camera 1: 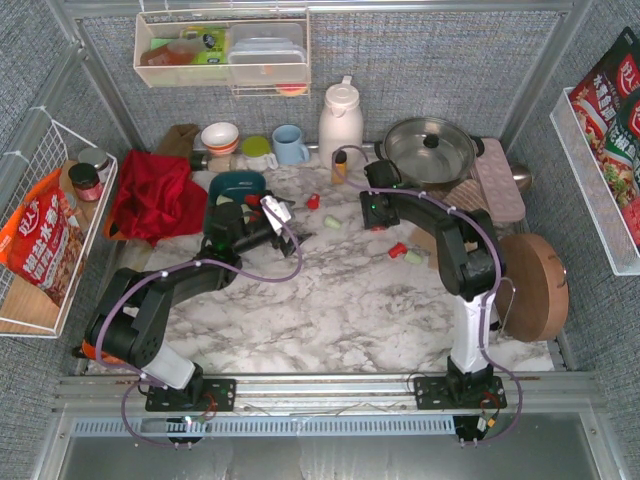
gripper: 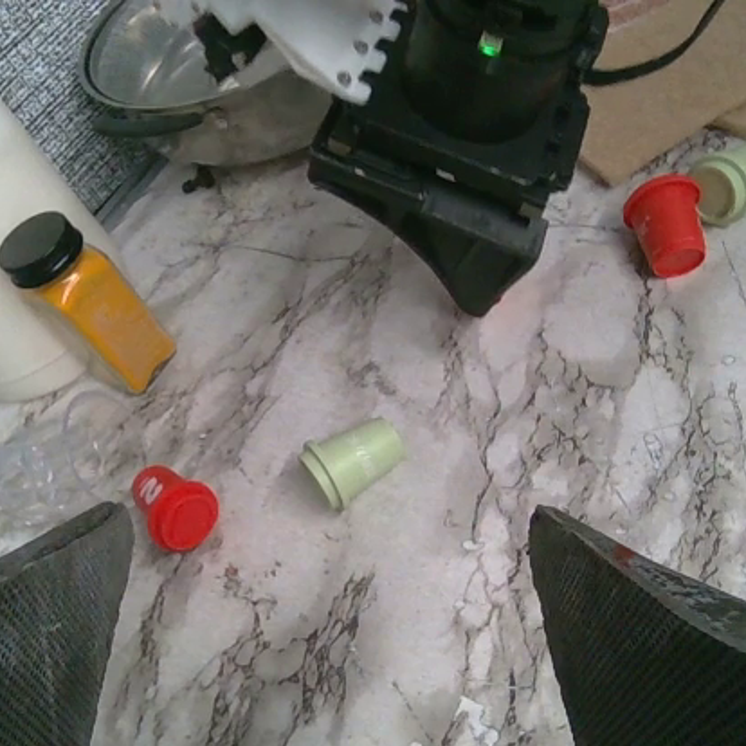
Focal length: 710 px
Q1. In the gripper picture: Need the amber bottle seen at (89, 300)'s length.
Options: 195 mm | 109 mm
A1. 109 mm

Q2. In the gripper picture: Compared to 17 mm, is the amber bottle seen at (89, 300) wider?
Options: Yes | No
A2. Yes

